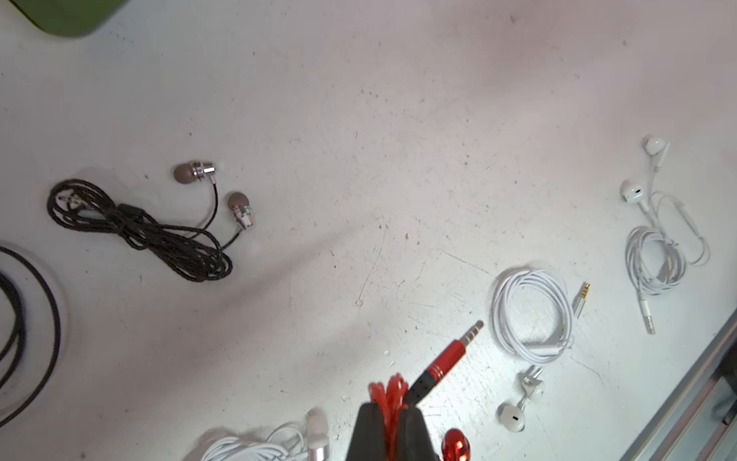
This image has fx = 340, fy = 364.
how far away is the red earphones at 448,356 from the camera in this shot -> 10.9cm
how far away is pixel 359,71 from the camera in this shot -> 26.1cm
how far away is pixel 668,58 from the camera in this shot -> 31.8cm
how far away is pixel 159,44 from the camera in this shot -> 24.2cm
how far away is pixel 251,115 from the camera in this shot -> 24.2cm
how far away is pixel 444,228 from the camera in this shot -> 24.6cm
